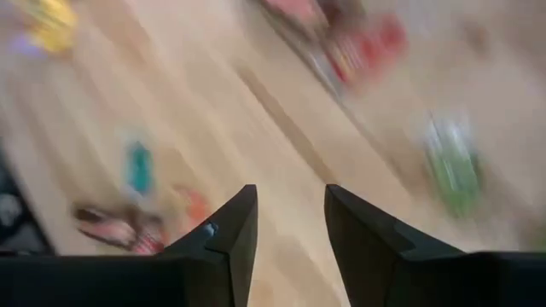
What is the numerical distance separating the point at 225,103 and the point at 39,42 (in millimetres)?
256

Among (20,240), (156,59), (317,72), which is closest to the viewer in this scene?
(317,72)

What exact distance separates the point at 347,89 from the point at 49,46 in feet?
1.079

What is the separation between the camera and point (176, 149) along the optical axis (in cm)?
24.9

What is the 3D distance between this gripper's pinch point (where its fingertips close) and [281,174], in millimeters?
102

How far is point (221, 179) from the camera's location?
233 millimetres

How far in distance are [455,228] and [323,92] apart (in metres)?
0.119

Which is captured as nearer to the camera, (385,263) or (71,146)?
(385,263)

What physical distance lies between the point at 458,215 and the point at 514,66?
8.9 centimetres

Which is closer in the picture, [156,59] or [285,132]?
[285,132]

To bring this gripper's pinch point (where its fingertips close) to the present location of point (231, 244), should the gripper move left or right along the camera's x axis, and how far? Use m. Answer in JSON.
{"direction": "left", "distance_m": 0.019}

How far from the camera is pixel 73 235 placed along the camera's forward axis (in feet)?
1.050

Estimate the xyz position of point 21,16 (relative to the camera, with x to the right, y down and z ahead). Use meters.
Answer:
(-0.295, -0.160, 0.325)

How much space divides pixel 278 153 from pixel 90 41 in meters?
0.237

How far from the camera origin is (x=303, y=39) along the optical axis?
0.643 feet

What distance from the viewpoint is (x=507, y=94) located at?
0.153m

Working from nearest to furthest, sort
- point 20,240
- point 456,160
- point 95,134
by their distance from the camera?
point 456,160
point 95,134
point 20,240

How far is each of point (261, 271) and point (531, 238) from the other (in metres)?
0.176

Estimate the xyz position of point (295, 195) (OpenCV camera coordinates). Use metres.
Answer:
(0.018, 0.032, 0.208)

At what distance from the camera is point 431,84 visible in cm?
16.7

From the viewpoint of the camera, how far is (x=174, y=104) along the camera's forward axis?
24.6 centimetres

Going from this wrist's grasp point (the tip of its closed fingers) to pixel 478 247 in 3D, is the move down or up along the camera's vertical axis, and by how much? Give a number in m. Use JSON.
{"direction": "down", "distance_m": 0.039}

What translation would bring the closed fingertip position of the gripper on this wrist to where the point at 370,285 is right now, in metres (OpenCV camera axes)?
(0.015, 0.016, -0.038)

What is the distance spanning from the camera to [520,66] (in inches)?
5.91

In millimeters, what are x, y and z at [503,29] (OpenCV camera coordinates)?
(128, -68, 152)

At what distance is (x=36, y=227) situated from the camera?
345mm

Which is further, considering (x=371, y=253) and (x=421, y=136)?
(x=421, y=136)
